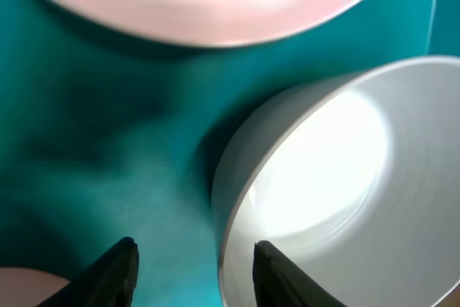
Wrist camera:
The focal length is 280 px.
Reaching the round plate @ 191,22 means the fingers travel 0 cm left, 7 cm up and 3 cm forward.
